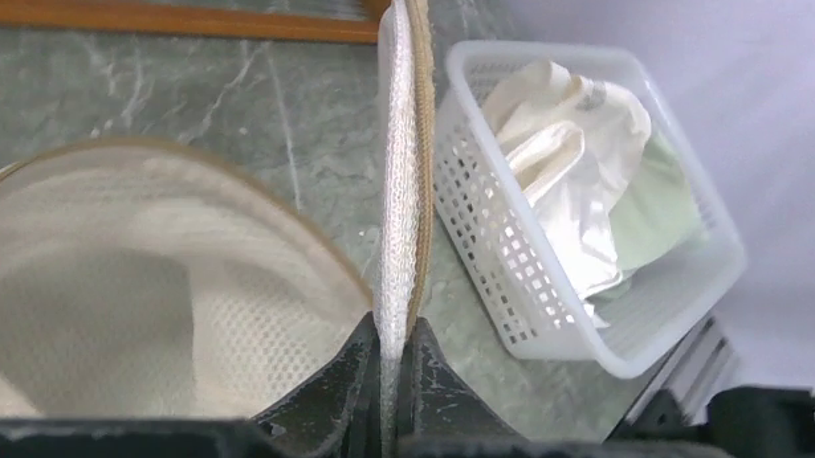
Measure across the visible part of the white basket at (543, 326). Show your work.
Actual size ~ 27.1 cm
Opposite edges: (496, 41), (656, 360)
Apparent size = sqrt((656 - 496)**2 + (360 - 41)**2) = 357 px
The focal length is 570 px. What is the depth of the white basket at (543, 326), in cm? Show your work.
Distance = focal length * actual size / apparent size = 570 * 27.1 / 357 = 43.3 cm
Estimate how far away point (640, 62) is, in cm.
62.5
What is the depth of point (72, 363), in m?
0.238
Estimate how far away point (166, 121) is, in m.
0.356
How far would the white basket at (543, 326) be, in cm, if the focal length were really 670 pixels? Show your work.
Distance = focal length * actual size / apparent size = 670 * 27.1 / 357 = 50.9 cm
